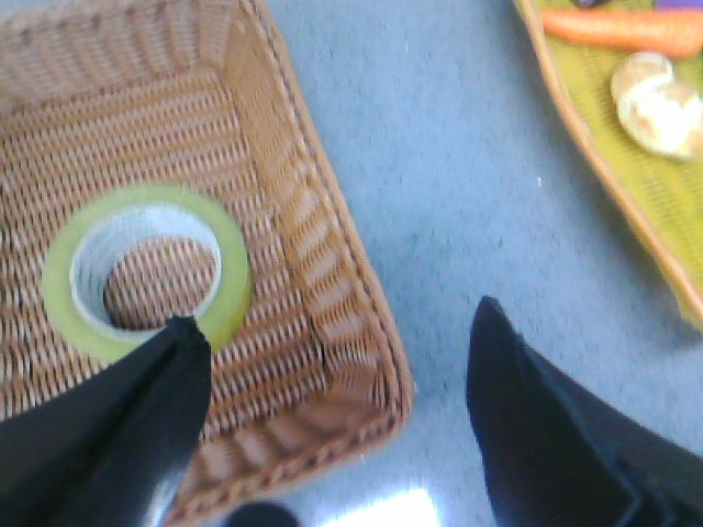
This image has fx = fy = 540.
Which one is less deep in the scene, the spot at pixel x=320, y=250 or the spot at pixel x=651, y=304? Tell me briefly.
The spot at pixel x=320, y=250 sits closer.
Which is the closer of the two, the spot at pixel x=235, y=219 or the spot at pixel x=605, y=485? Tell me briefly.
Looks like the spot at pixel x=605, y=485.
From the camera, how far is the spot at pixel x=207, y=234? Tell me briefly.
31.9 centimetres or so.
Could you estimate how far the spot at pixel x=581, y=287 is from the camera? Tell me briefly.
39.6 centimetres.
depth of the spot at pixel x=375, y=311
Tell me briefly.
Depth: 30.9 centimetres.
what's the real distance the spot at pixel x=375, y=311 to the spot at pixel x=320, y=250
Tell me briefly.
Somewhere around 5.6 centimetres.
